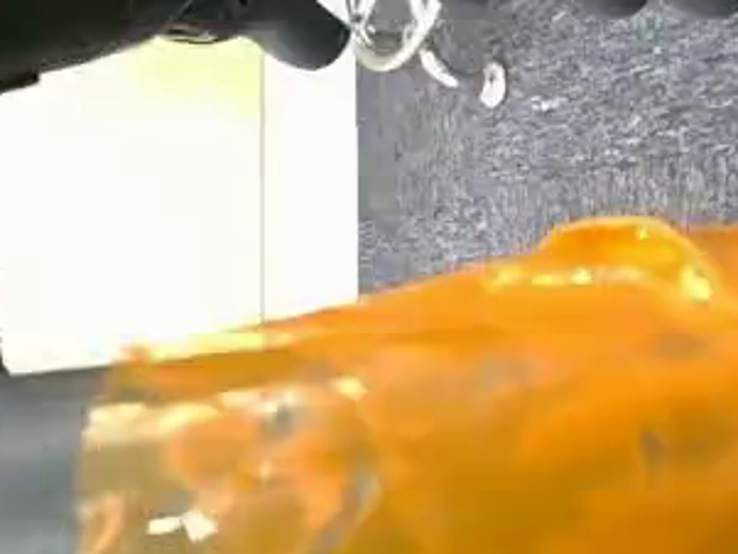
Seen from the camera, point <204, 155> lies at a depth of 1029 millimetres.
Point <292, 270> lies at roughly 1070 millimetres from the camera.
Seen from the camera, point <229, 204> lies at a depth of 1038 millimetres.
